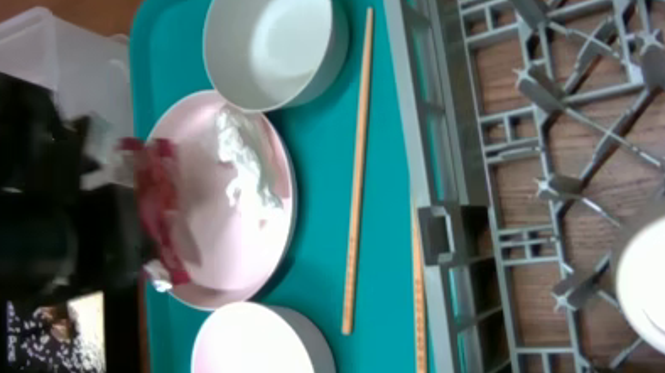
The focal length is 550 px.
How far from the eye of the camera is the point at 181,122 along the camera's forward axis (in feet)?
1.60

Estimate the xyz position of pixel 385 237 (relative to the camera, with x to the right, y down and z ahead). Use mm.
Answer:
(38, 36, 393)

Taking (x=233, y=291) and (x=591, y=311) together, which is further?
(x=233, y=291)

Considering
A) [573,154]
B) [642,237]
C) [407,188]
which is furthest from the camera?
[407,188]

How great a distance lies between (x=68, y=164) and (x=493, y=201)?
0.892ft

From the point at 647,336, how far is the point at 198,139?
382 millimetres

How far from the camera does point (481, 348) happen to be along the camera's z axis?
0.30 m

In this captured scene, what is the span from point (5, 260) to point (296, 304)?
210mm

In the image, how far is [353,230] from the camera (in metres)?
0.40

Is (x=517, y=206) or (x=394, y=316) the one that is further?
(x=394, y=316)

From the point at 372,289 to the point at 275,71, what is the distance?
18.9 centimetres

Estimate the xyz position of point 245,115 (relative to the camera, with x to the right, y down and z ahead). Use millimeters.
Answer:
(-70, -57, 440)

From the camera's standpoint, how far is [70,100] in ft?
1.53

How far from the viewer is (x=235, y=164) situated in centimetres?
45.9

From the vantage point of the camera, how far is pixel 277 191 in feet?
1.42

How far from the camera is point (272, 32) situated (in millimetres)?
445

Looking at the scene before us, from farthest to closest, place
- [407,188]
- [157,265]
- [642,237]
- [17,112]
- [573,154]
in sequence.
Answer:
[157,265], [407,188], [573,154], [17,112], [642,237]

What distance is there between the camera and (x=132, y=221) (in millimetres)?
371

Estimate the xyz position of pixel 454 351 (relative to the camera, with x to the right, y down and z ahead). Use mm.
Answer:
(60, 81, 267)

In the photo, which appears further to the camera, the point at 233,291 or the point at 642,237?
the point at 233,291

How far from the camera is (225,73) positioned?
1.413 feet

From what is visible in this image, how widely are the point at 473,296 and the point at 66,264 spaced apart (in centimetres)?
24.7

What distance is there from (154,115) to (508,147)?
13.57 inches
